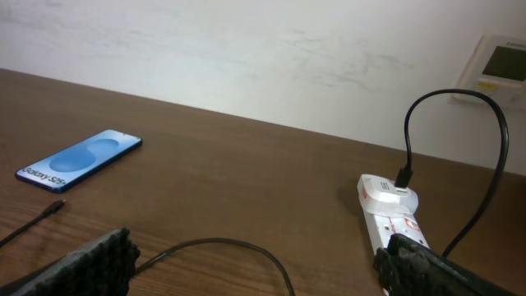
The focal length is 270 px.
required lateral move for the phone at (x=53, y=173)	Left
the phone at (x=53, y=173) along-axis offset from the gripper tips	23 cm
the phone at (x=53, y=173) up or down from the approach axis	Down
